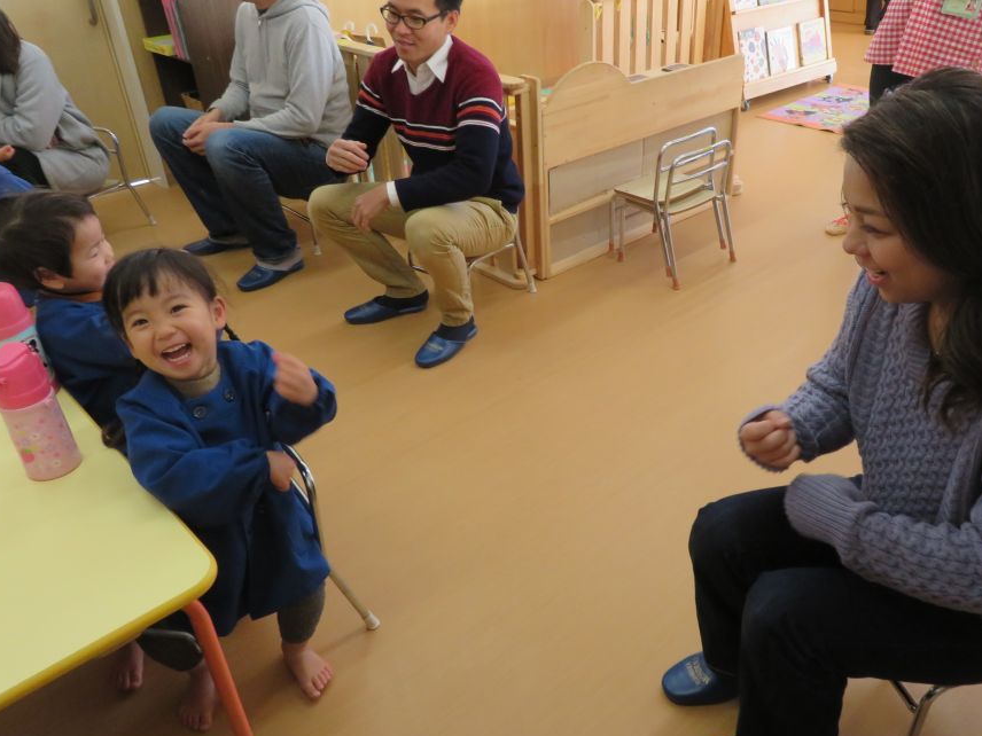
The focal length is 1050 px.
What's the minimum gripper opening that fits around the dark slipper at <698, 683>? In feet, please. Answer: Close to 0.3 ft.
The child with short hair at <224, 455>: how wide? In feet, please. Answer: About 1.1 ft.
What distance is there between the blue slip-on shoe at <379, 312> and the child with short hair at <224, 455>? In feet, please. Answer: Roughly 5.1 ft.
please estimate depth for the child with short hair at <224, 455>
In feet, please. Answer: It's about 5.1 ft away.
